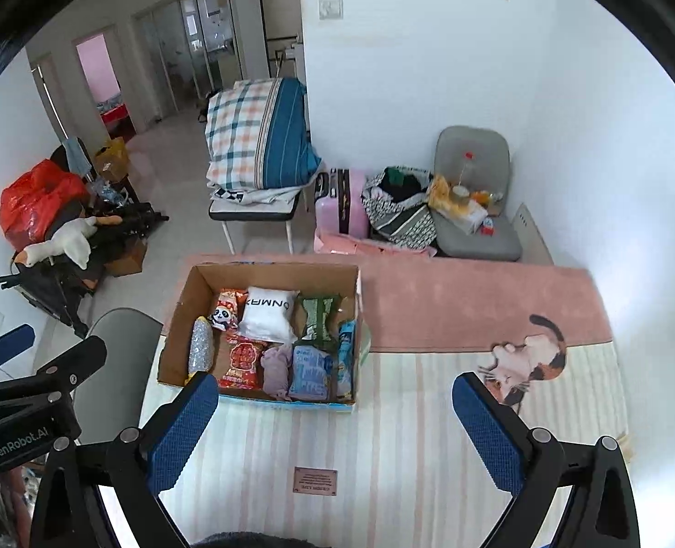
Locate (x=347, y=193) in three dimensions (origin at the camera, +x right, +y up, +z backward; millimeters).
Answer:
(43, 342, -1164)

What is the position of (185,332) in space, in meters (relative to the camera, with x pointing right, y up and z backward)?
(-0.294, -0.110, -0.481)

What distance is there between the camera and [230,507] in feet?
1.12

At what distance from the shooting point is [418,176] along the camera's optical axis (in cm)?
128.1

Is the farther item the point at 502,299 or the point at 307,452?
the point at 502,299

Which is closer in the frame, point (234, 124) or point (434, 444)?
point (434, 444)

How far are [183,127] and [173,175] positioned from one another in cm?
137.1

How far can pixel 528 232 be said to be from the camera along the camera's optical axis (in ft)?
3.34

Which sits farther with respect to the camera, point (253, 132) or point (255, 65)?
point (255, 65)

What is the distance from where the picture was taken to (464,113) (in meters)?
0.99

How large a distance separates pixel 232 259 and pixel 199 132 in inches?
122.26

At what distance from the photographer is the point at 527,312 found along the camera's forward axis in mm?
564

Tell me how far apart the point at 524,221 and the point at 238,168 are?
1.30 m

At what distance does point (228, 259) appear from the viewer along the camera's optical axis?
66.9 cm

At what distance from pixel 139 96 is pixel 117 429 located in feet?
15.49

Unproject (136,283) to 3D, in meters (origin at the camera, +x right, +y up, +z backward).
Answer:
(-1.318, -0.038, -1.517)

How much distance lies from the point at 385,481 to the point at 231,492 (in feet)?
0.90

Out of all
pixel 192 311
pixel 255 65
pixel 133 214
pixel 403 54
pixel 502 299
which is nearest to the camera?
pixel 192 311

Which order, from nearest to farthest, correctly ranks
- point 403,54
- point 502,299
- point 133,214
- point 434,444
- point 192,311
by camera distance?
1. point 434,444
2. point 192,311
3. point 502,299
4. point 403,54
5. point 133,214

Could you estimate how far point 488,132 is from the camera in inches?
40.61

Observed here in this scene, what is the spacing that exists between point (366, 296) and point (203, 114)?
12.227 feet

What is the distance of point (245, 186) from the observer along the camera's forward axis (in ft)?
3.91

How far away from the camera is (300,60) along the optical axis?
6.051 feet
